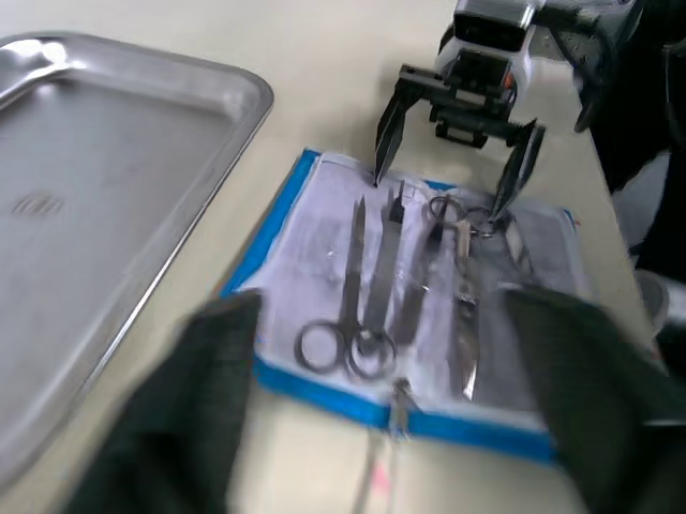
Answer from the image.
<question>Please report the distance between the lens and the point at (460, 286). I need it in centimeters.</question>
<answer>22.1 centimeters</answer>
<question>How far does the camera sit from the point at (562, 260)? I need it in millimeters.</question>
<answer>241 millimeters</answer>
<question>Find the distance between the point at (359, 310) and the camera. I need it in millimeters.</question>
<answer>204 millimeters</answer>
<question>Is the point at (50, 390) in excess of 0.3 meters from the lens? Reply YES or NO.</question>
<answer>NO</answer>
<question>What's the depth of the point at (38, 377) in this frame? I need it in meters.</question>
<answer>0.172 meters</answer>
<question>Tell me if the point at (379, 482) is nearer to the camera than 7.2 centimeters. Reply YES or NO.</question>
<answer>NO</answer>
